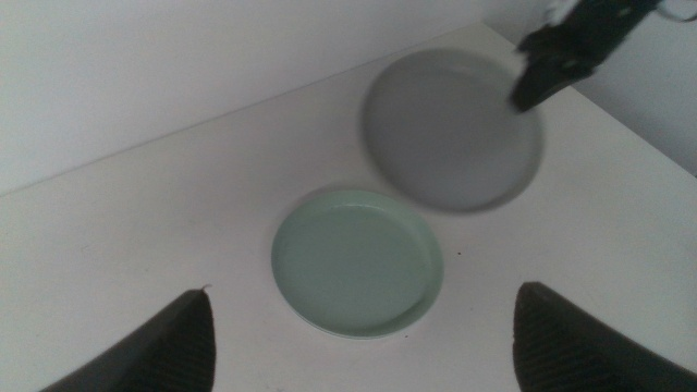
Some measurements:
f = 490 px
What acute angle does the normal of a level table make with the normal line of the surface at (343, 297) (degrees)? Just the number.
0

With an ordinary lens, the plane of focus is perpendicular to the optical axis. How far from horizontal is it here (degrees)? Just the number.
39

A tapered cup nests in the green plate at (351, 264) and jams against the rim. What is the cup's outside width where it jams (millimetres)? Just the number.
169

